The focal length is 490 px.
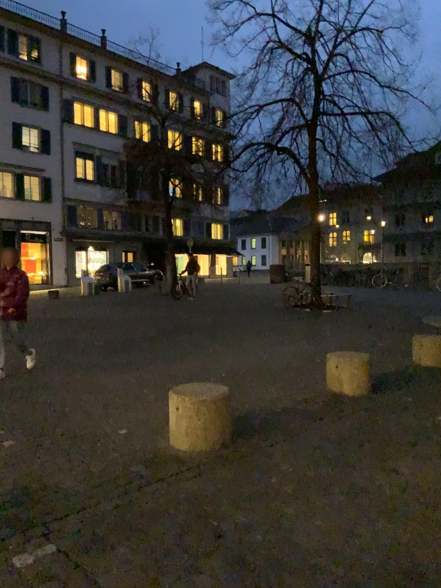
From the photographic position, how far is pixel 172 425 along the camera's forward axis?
3.71m

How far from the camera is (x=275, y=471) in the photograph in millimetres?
3293

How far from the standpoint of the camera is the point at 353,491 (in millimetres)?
3000

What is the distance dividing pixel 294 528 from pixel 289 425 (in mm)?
1668

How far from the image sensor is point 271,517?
269 cm

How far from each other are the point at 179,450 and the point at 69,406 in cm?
154

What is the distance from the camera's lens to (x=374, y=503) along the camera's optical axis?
113 inches

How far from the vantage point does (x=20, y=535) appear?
8.10 ft

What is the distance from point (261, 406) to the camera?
478 cm

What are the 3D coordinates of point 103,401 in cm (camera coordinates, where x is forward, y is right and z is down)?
(482, -115, 113)

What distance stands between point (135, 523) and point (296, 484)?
3.46 feet

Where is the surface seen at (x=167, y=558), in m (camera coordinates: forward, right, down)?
(2.29, -0.24, 1.27)

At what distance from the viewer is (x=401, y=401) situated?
193 inches

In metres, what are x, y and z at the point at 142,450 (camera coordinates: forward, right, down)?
(3.62, -0.57, 1.21)

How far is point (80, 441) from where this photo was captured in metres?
3.79
